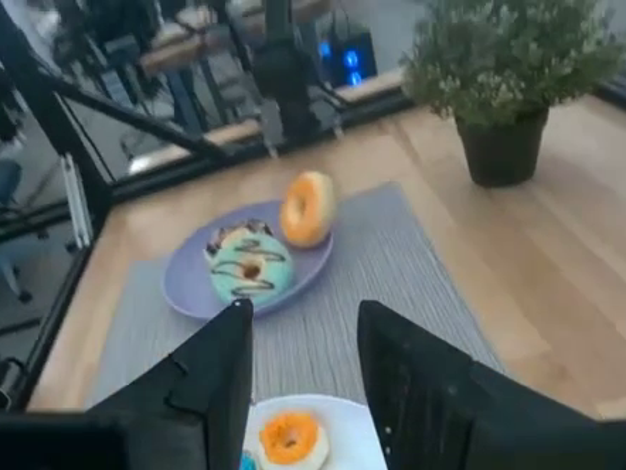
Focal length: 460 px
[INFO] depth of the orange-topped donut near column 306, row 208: 495 mm
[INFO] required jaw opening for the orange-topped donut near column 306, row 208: 60 mm
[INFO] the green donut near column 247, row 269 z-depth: 458 mm
